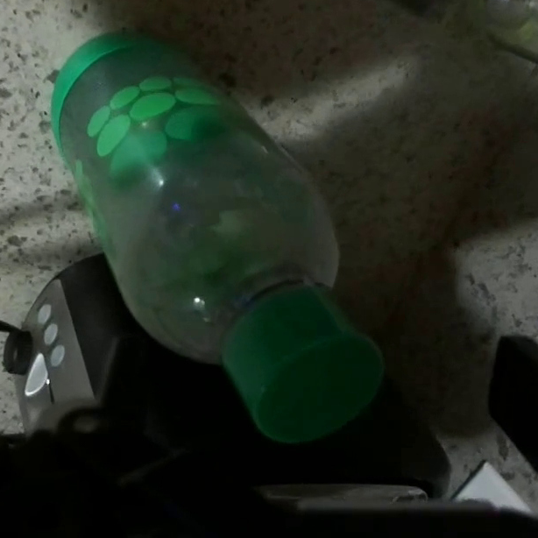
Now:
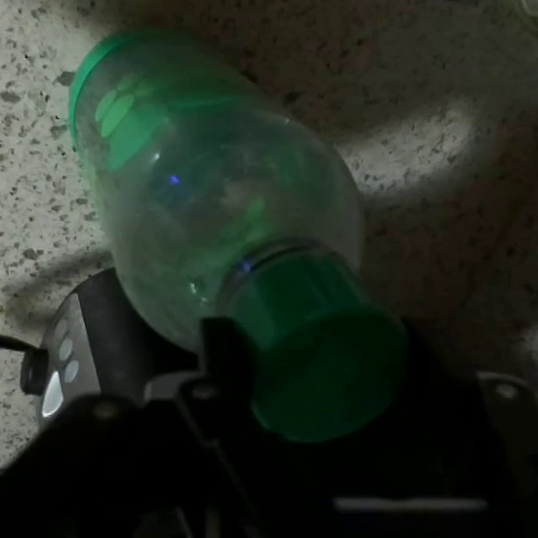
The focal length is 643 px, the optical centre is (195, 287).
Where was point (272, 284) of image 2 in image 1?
[274, 316]
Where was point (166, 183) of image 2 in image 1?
[168, 210]
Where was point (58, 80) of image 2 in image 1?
[48, 78]
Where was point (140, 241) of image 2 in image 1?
[151, 264]
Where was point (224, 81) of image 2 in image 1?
[222, 111]
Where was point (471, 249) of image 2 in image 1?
[421, 240]
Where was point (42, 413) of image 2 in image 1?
[25, 391]
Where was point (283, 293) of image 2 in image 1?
[284, 326]
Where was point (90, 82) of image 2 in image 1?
[80, 87]
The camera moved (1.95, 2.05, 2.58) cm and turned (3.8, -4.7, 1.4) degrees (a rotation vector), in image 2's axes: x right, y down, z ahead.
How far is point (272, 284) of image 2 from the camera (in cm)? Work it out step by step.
Same point in image 1: (274, 316)
Lens distortion: small
With the camera's turn undone = (274, 316) rotated by (-3.8, 4.7, -1.4) degrees = (330, 357)
Shift in y = 357 - 284 = 73 px
Pixels from centre = 357 - 287 = 70 px
Depth = (focal length * move down - pixels from centre * move ahead) / shift = (643 * 2.05 - 70 * 2.58) / 73 = (1318.15 - 180.6) / 73 = 1137.55 / 73 = 15.6 cm
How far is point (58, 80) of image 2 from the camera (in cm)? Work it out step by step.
Same point in image 1: (48, 78)
Lens distortion: small
With the camera's turn undone = (48, 78) rotated by (-3.8, 4.7, -1.4) degrees = (100, 130)
Shift in y = 130 - 80 = 50 px
Pixels from centre = 130 - 287 = -157 px
Depth = (focal length * move down - pixels from centre * move ahead) / shift = (643 * 2.05 - (-157) * 2.58) / 50 = (1318.15 - (-405.06)) / 50 = 1723.21 / 50 = 34.5 cm
